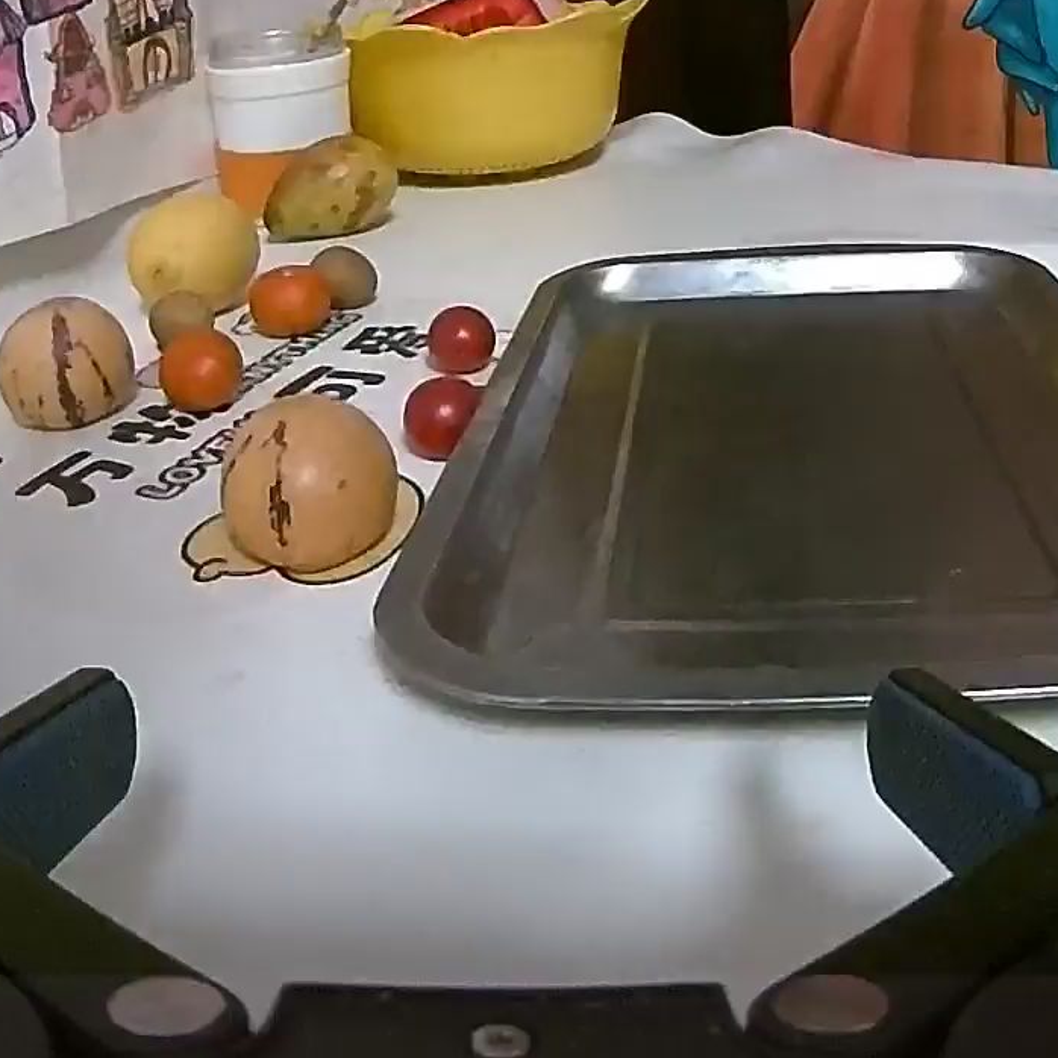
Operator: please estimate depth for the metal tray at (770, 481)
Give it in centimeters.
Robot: Depth: 31cm.
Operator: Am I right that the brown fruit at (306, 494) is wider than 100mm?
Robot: nope
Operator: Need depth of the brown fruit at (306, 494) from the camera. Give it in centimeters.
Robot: Looks like 27cm.
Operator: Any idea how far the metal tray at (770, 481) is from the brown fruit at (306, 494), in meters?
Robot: I'd say 0.13m.
